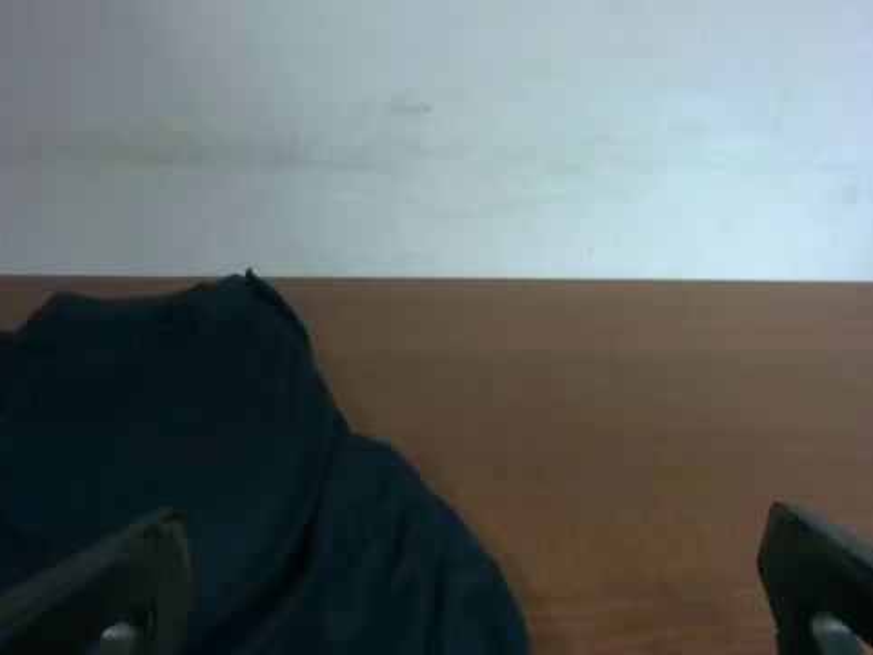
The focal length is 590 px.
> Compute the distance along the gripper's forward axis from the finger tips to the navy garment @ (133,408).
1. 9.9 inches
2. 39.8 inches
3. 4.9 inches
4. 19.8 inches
1
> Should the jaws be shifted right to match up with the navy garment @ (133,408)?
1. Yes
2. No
2
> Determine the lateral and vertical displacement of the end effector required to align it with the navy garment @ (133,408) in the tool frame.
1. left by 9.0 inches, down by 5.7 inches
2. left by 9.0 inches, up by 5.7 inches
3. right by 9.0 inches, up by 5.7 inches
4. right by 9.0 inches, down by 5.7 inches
1
